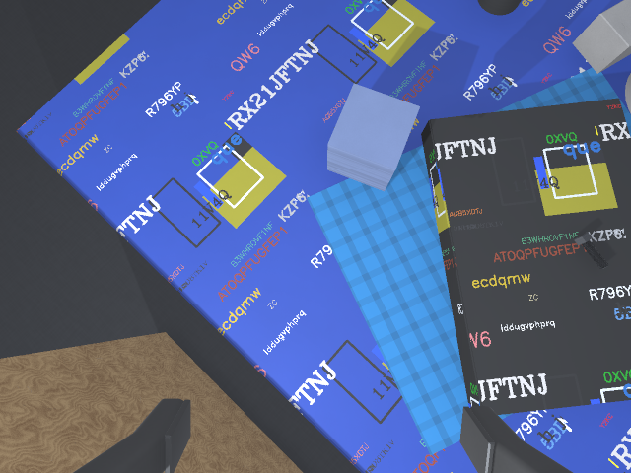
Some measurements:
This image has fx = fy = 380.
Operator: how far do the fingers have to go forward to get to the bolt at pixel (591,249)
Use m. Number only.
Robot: 0.120
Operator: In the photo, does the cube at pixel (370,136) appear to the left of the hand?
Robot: nope
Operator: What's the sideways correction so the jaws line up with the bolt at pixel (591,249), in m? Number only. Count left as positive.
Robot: -0.183
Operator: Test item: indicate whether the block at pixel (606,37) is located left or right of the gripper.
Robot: right
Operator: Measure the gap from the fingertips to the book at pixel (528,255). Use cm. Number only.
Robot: 19.7
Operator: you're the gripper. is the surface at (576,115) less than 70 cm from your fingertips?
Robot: yep
